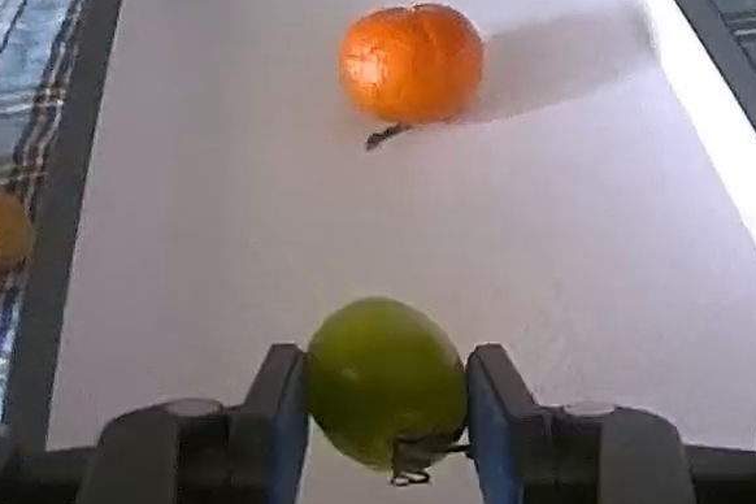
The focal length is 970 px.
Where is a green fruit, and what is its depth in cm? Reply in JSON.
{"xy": [385, 381], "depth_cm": 13.2}
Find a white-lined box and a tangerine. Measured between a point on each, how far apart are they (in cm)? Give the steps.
White-lined box: pixel (704, 61), depth ≈ 24.6 cm
Tangerine: pixel (411, 61), depth ≈ 26.3 cm
Gap in the image plane ≈ 7.7 cm
Depth gap = 26.3 - 24.6 = 1.7 cm
Straight-line distance = sqrt(gap in the image plane^2 + depth gap^2) = sqrt(7.7^2 + 1.7^2) = 7.9 cm
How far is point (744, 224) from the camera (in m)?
0.23
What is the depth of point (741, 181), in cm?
23.3
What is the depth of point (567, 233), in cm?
24.5
